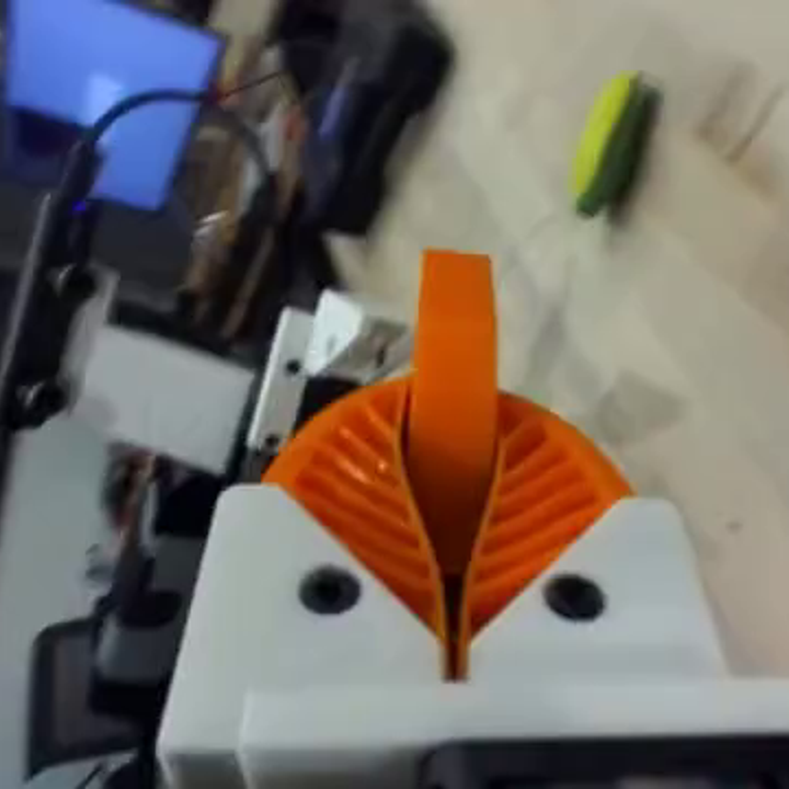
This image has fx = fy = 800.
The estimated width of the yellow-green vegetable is 0.04 m.
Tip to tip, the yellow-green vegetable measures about 0.09 m.
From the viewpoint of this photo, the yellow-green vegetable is 0.49 m away.
